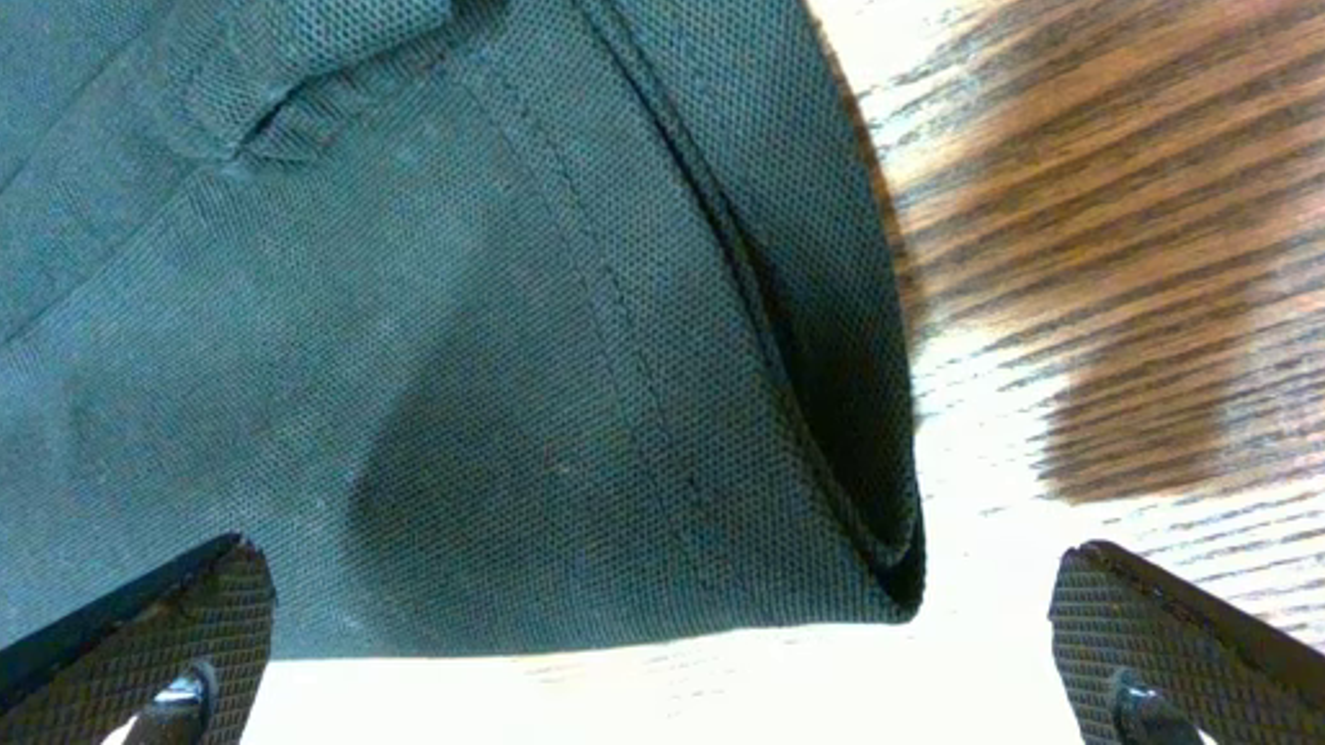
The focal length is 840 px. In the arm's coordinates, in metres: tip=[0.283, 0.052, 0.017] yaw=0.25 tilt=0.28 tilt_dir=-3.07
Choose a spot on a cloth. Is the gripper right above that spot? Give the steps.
Cloth: at (367, 259)
Where the gripper would land: (687, 514)
Gap right in the image ~ -0.051 m
Gap up in the image ~ 0.025 m
Image right, in the arm's axes = (cos(yaw), sin(yaw)) = (cos(0.25), sin(0.25)) = (0.969, 0.247)
Image up, in the arm's axes = (-sin(yaw), cos(yaw)) = (-0.247, 0.969)
Move = gap right * image right + gap up * image up = -0.051 * (0.969, 0.247) + 0.025 * (-0.247, 0.969) = (-0.056, 0.012) m
Goal = tip + move = (0.283, 0.052) + (-0.056, 0.012) = (0.227, 0.064) m
Length of the move = sqrt((-0.056)**2 + 0.012**2) = 0.057 m
Lined up (within 0.02 m)? 0.057 >= 0.02, so no
